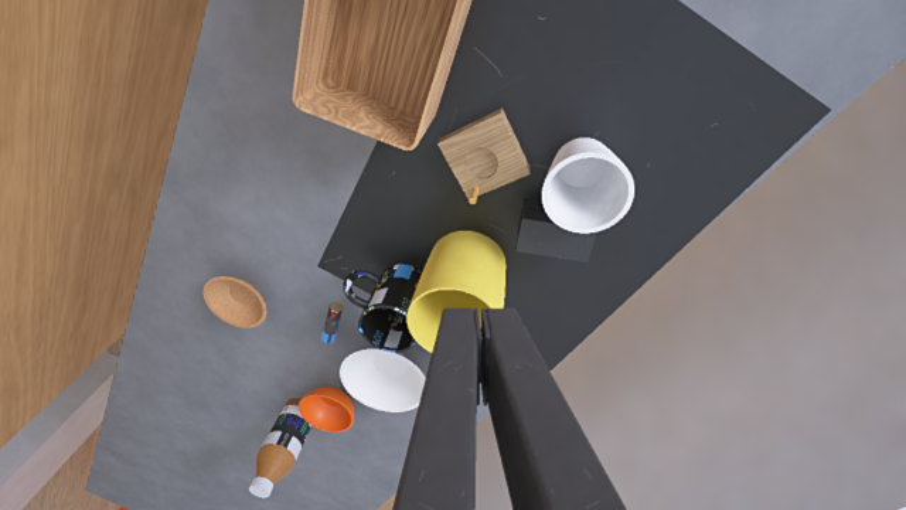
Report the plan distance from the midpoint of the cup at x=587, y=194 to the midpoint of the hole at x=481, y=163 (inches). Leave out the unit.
4.0

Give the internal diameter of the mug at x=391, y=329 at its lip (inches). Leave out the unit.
2.6

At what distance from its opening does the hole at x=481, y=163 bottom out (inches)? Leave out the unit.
0.2

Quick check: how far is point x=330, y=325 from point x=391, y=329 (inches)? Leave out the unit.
4.2

